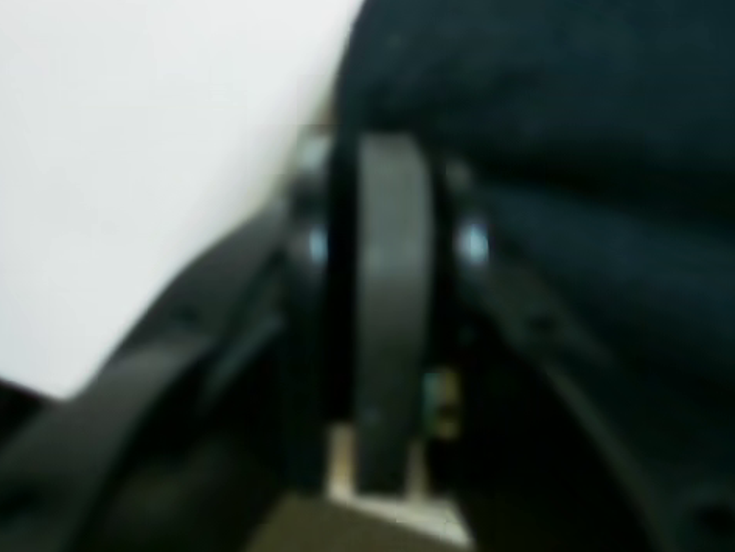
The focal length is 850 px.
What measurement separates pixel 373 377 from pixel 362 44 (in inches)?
3.02

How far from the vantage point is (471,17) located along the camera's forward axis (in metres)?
0.15

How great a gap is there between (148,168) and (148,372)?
93mm

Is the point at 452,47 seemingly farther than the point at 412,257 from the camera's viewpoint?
Yes

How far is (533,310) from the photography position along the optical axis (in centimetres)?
8.9

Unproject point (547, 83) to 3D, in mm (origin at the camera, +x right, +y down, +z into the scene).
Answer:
(33, -35, 152)

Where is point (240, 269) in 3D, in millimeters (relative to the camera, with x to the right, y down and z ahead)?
(-14, -1, 93)

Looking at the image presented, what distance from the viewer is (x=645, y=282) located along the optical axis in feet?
0.49

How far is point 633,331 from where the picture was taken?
15.1 cm

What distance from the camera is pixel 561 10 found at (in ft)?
0.52

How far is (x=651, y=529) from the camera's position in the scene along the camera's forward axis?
0.205 feet

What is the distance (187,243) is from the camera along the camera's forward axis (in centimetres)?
16.5

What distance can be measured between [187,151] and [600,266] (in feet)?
0.26

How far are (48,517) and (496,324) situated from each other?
1.88 inches

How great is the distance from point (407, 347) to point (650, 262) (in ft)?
0.23

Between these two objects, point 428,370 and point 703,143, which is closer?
point 428,370

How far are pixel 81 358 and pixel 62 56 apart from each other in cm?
5.9

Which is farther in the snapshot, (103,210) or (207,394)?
(103,210)

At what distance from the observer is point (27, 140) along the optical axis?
0.16 metres

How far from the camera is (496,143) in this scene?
146mm

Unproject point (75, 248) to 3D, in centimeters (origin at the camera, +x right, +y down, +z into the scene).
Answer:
(-5.7, -0.6, 16.5)
